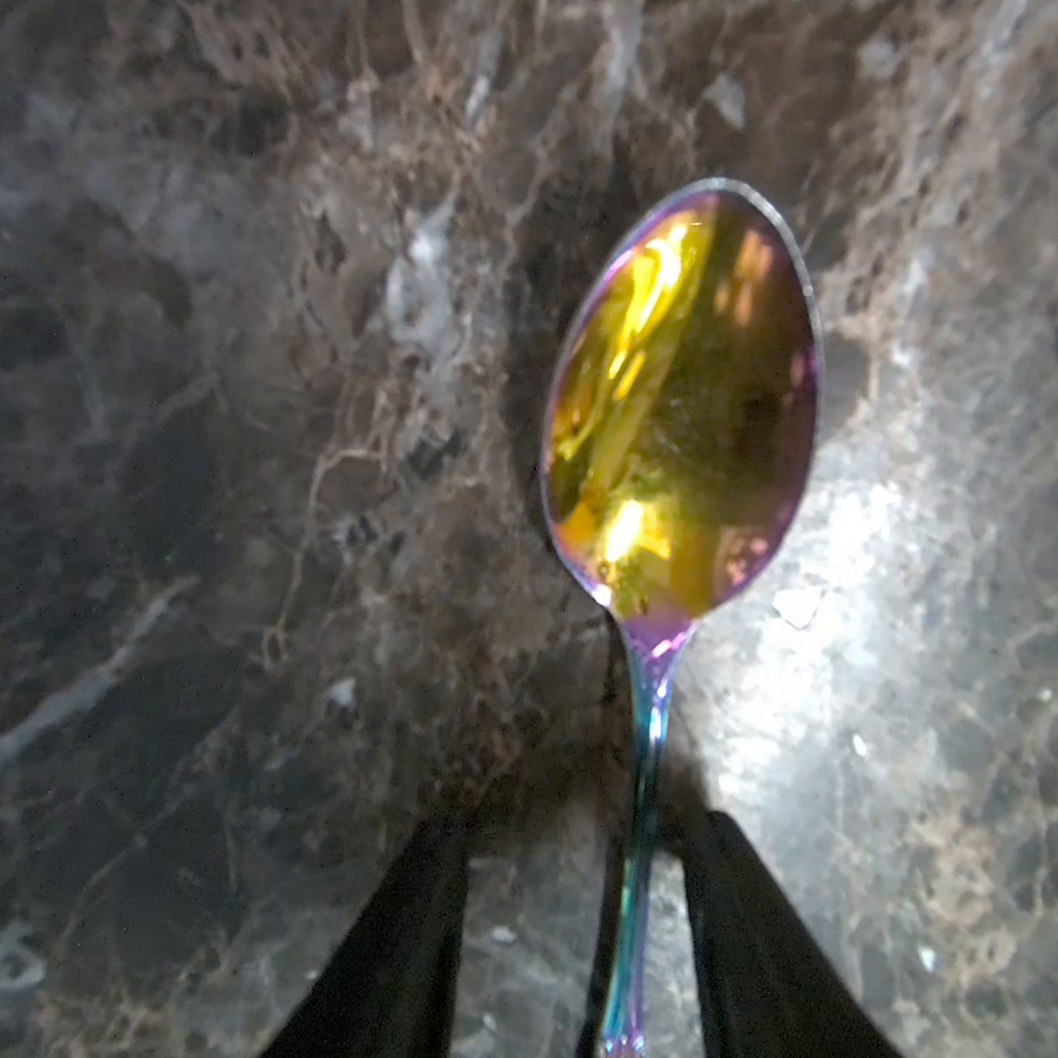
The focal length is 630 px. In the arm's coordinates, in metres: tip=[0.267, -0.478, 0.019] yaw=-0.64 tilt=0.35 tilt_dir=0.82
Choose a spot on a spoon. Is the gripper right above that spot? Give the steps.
Spoon: pixel (683, 390)
Going straight down, the gripper lands at: (567, 839)
Error right in the picture: about 0.015 m
Error up in the picture: about 0.064 m
Picture right, in the arm's axes = (cos(yaw), sin(yaw)) = (cos(-0.64), sin(-0.64)) = (0.802, -0.597)
Picture up, in the arm's axes = (-sin(yaw), cos(yaw)) = (0.597, 0.802)
Move = error right * picture right + error up * picture up = 0.015 * (0.802, -0.597) + 0.064 * (0.597, 0.802) = (0.050, 0.042) m
Goal = tip + move = (0.267, -0.478) + (0.050, 0.042) = (0.317, -0.436) m
Length of the move = sqrt(0.050^2 + 0.042^2) = 0.065 m
Lined up (within 0.02 m)? 0.065 >= 0.02, so no
